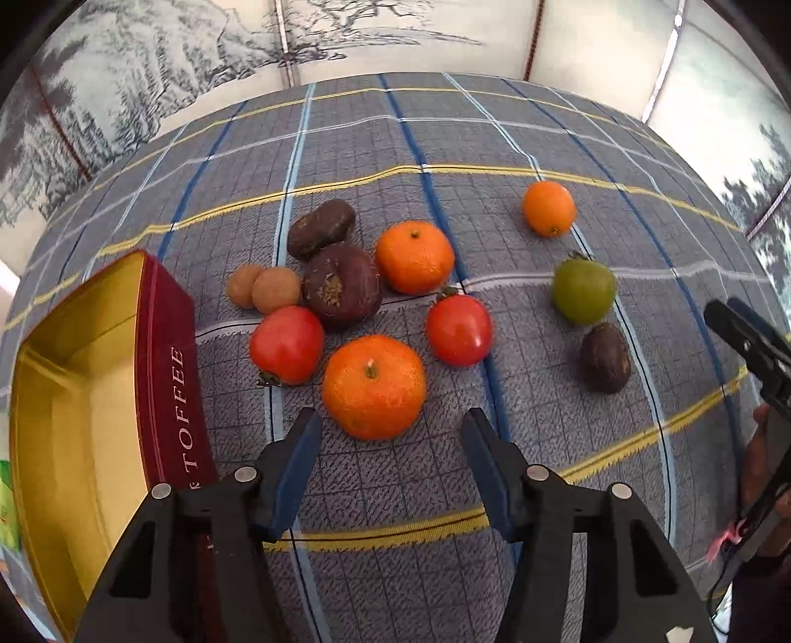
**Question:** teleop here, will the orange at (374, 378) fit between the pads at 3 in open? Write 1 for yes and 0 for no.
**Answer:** 1

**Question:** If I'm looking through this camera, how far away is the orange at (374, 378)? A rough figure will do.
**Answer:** 4 in

